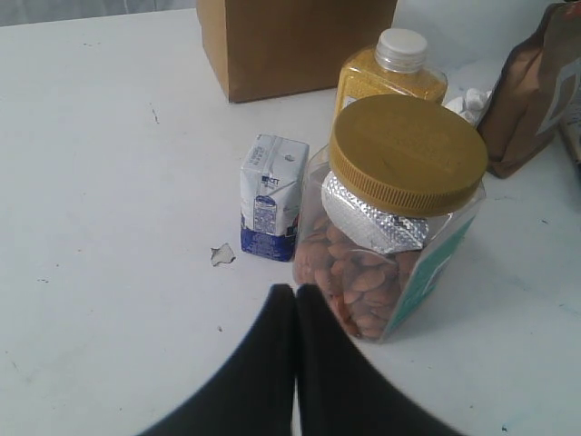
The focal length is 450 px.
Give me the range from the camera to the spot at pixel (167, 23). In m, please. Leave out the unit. 0.666
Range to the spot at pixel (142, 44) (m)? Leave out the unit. 0.617
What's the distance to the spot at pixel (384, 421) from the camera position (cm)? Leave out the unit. 6.1
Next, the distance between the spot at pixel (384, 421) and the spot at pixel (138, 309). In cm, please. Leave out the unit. 31.3
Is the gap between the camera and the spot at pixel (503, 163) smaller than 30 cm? No
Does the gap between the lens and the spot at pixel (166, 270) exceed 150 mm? Yes
